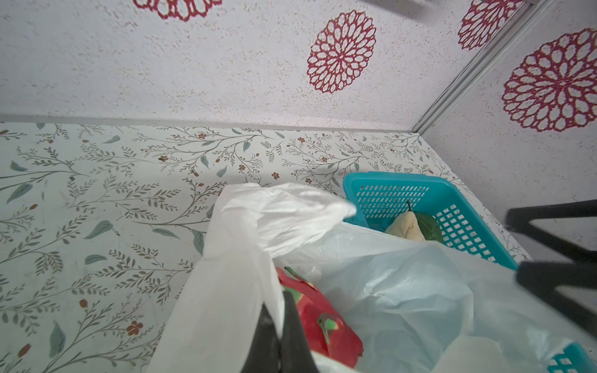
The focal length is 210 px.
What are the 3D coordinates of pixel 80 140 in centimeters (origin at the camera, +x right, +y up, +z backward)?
(-34.2, 7.2, -35.6)

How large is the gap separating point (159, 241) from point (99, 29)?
0.321 m

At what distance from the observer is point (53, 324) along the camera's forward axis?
0.221 meters

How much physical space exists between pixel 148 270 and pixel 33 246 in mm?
137

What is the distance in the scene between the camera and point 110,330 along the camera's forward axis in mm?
231

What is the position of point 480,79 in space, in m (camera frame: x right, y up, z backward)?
(0.603, 0.297, -0.628)

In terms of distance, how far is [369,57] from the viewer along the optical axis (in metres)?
0.513

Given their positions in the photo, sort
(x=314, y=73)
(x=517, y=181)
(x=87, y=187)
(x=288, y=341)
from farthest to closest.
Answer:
(x=517, y=181)
(x=314, y=73)
(x=87, y=187)
(x=288, y=341)

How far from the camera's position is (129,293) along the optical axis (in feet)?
0.835

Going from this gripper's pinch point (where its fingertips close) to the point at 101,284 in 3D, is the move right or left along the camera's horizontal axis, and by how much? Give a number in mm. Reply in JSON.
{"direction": "left", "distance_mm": 215}

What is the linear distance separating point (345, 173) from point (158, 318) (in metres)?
0.433

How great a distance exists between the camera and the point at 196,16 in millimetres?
350

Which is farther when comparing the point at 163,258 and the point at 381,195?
the point at 381,195

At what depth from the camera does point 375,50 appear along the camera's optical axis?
0.505 m

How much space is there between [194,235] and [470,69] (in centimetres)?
87.3

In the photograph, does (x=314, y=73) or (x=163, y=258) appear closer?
(x=163, y=258)

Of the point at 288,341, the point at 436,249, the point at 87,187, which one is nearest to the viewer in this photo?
the point at 288,341

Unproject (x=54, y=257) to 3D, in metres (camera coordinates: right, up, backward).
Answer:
(-0.275, -0.083, -0.254)

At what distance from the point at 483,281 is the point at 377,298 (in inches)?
3.86

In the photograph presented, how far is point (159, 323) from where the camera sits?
246 mm

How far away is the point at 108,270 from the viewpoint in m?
0.262

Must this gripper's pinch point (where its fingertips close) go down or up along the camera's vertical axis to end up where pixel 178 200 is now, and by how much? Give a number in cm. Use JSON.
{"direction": "up", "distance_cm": 2.7}

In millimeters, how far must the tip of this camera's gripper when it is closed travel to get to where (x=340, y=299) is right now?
200

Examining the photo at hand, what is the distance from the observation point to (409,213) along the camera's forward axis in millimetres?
374

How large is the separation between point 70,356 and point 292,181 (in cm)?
37.1

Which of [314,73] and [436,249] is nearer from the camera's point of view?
[436,249]

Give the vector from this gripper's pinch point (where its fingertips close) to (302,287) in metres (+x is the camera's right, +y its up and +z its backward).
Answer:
(0.025, -0.056, -0.139)
